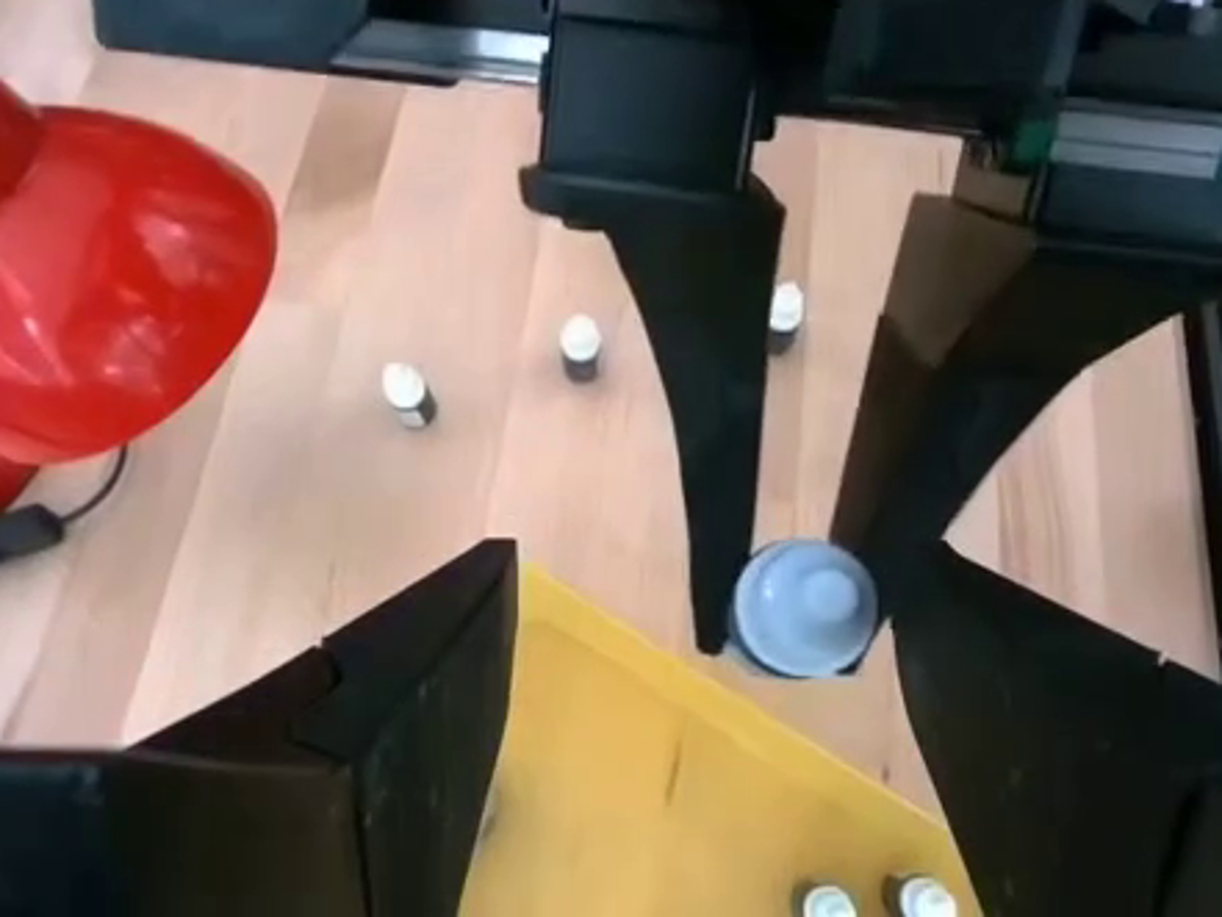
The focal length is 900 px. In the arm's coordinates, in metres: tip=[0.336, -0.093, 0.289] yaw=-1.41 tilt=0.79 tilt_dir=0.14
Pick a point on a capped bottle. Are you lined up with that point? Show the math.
Capped bottle: at (804, 605)
Where the gripper would land, going straight down: (612, 770)
Error right in the image ≈ 0.016 m
Error up in the image ≈ -0.001 m
Image right, in the arm's axes = (cos(yaw), sin(yaw)) = (cos(-1.41), sin(-1.41)) = (0.160, -0.987)
Image up, in the arm's axes = (-sin(yaw), cos(yaw)) = (0.987, 0.160)
Move = error right × image right + error up × image up = 0.016 × (0.160, -0.987) + (-0.001) × (0.987, 0.160) = (0.002, -0.016) m
Goal = tip + move = (0.336, -0.093) + (0.002, -0.016) = (0.338, -0.109) m
Length of the move = √(0.002² + (-0.016)²) = 0.016 m
Lined up (within 0.02 m)? 0.016 < 0.02, so yes
